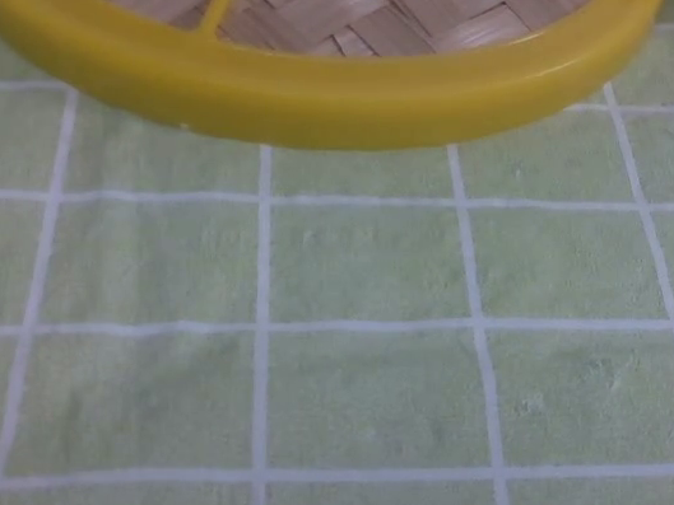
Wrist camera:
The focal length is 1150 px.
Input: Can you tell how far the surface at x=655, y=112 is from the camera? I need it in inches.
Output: Around 12.4 in
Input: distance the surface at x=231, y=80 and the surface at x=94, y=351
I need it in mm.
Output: Around 77 mm
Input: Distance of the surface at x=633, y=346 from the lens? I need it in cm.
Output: Around 25.7 cm
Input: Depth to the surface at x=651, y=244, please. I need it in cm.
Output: Around 27.9 cm
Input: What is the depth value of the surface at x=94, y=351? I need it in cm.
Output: Around 24.8 cm
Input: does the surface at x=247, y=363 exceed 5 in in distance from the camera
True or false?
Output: True
